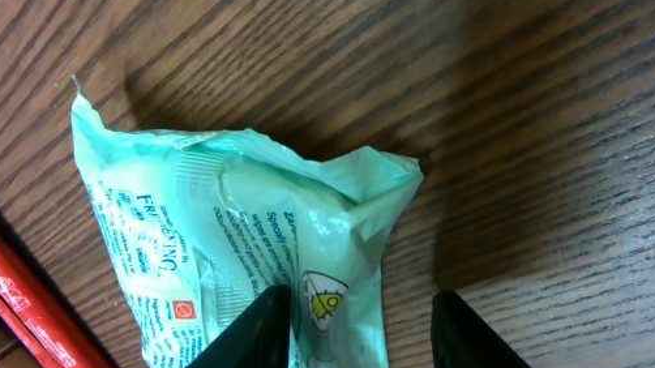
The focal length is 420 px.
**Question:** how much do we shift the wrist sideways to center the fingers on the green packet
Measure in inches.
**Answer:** left 1.2 inches

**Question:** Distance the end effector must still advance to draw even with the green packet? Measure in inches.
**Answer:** approximately 0.3 inches

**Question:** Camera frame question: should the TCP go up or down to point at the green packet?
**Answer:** up

